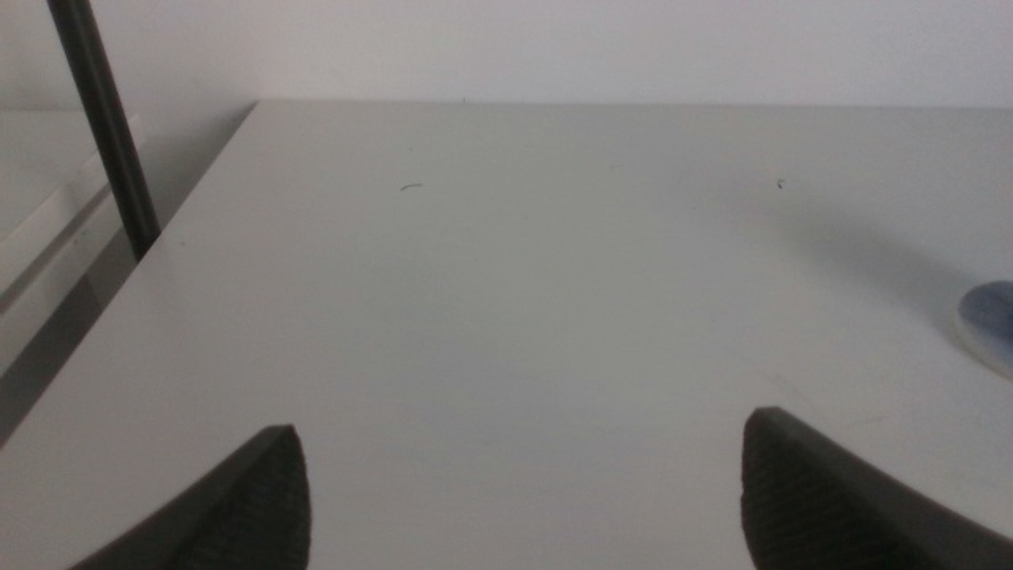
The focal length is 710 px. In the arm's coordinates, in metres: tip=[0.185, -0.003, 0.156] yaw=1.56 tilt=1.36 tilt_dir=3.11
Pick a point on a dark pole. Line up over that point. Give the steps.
Dark pole: at (103, 129)
Going straight down, the gripper lands: below the picture
Gap right in the picture ≈ -0.223 m
Gap up in the picture ≈ 0.306 m
Picture right, in the arm's axes = (cos(yaw), sin(yaw)) = (cos(1.56), sin(1.56)) = (0.011, 1.000)
Picture up, in the arm's axes = (-sin(yaw), cos(yaw)) = (-1.000, 0.011)
Move = gap right × picture right + gap up × picture up = -0.223 × (0.011, 1.000) + 0.306 × (-1.000, 0.011) = (-0.308, -0.220) m
Target = tip + move = (0.185, -0.003) + (-0.308, -0.220) = (-0.123, -0.223) m
Distance to move = √((-0.308)² + (-0.220)²) = 0.379 m
Lined up before the move (within 0.02 m)? 0.379 ≥ 0.02, so no
